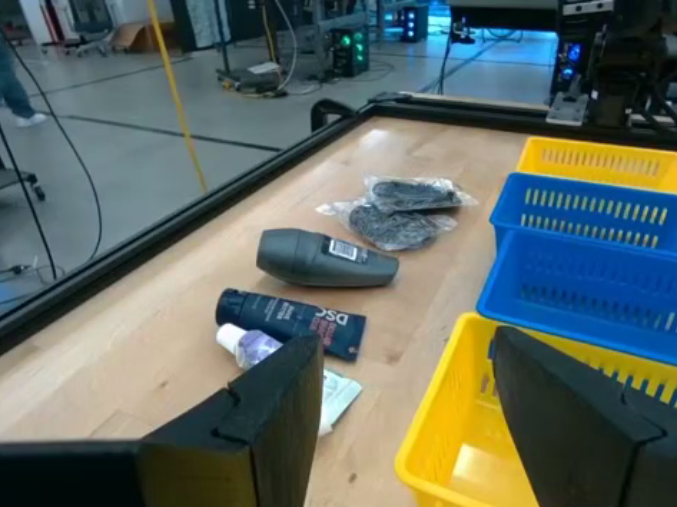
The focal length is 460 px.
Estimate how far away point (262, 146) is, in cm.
320.2
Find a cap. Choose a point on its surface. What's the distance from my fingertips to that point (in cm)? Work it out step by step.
Where the fingertips would meet: pixel (406, 343), depth ~ 11.0 cm
Cap: pixel (231, 302), depth ~ 32.6 cm
Ahead = object depth - fingertip depth = 32.6 - 11.0 = 21.6 cm
Right of the fingertips ~ -10.3 cm
Down from the fingertips ~ 1.0 cm
Straight-line distance = sqrt(ahead**2 + right**2 + down**2) = sqrt(21.6**2 + (-10.3)**2 + 1.0**2) = 24.0 cm
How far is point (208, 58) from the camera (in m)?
5.699
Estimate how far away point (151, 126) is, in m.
3.592
